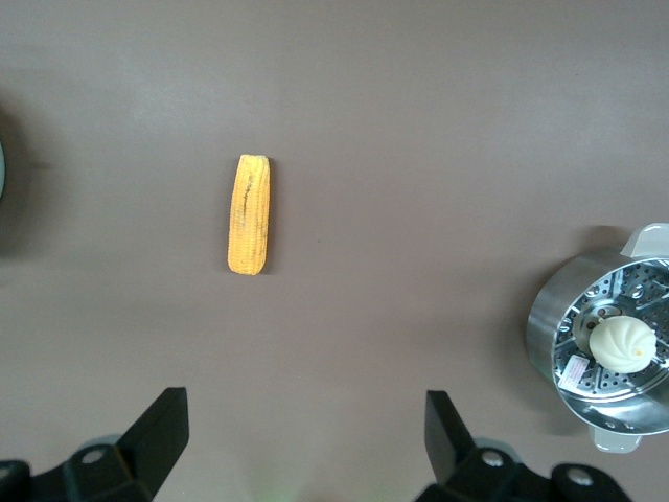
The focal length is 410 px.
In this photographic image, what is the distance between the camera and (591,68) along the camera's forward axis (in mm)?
507

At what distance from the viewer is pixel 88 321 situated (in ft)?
1.949

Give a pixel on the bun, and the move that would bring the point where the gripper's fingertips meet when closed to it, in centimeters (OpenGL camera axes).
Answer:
[622,343], offset (38.0, -5.8, -35.4)

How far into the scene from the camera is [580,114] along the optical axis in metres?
0.519

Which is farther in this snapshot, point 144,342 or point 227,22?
point 144,342

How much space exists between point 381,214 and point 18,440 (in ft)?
2.204

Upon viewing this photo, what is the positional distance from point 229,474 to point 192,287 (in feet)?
1.034

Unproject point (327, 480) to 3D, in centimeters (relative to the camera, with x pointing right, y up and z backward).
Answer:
(-1.5, -36.4, -64.2)

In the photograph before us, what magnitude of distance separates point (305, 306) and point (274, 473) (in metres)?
0.286

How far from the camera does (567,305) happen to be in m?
0.493

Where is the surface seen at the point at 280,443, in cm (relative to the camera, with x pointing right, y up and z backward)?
(-8.8, -29.9, -63.0)

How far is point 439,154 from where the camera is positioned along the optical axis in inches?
20.98

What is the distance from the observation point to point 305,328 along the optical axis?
589 millimetres

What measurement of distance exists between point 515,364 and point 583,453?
191mm

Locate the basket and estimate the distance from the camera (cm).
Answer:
[553,327], 50.2 cm

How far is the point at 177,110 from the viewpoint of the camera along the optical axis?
0.529m

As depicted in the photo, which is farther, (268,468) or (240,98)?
(268,468)

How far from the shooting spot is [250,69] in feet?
1.695
